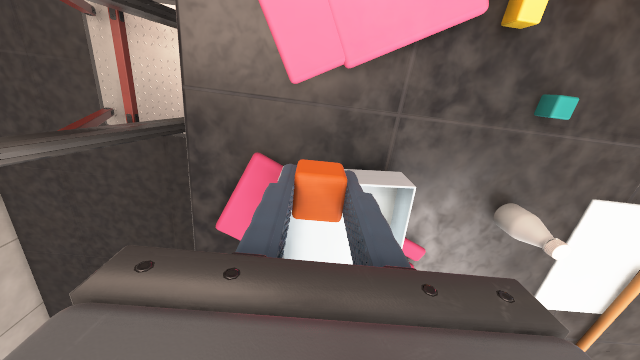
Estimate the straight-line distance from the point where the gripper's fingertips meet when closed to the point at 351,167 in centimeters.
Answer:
28.6

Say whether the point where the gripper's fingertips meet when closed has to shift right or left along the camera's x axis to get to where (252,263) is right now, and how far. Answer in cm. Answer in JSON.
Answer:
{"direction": "left", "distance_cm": 1.9}

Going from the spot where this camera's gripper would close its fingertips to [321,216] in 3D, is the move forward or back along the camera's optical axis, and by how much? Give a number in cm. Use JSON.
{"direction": "back", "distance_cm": 3.0}

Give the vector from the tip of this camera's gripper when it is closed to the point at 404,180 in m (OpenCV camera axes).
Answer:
(0.150, 0.001, 0.213)

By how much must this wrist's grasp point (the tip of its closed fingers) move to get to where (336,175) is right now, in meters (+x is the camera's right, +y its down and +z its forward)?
(0.013, -0.003, -0.038)

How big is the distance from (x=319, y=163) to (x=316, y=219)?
0.146 ft

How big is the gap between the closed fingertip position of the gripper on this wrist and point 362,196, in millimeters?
61

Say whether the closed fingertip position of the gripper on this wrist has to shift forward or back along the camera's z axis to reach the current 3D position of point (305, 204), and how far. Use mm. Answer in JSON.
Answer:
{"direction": "back", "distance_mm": 34}

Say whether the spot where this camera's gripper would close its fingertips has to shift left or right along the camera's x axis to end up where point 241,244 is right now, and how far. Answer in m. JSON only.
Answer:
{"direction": "left", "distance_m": 0.031}

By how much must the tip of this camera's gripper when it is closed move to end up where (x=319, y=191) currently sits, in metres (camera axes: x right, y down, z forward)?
(0.001, 0.008, -0.038)

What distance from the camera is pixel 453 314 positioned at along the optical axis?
65 millimetres

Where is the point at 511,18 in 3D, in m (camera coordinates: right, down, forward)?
(0.299, -0.252, 0.374)

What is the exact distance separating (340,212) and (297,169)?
4.5cm

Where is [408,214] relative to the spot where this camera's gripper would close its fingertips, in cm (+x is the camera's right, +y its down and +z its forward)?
(15.5, 6.0, 20.9)

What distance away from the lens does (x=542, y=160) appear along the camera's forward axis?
1.596 feet

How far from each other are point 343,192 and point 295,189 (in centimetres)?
3.4

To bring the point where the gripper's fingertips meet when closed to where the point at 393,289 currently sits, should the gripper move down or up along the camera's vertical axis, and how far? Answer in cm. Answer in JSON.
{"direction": "down", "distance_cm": 3.2}

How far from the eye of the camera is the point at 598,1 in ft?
1.27

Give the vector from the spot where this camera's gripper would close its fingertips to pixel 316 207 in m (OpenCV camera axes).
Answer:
(-0.001, 0.020, -0.033)

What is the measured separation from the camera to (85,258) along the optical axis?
5.205 feet
